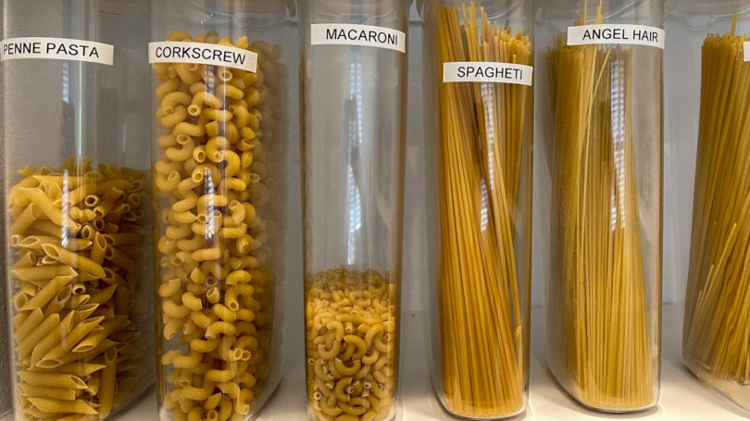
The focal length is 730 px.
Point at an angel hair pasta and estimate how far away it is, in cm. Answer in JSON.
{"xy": [598, 231], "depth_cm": 46.8}
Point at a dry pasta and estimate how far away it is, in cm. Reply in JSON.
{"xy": [481, 220], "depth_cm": 45.4}
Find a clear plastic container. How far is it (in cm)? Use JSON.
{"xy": [602, 163], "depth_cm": 46.6}
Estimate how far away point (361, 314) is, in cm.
44.0
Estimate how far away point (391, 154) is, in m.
0.46
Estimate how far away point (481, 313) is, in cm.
45.5
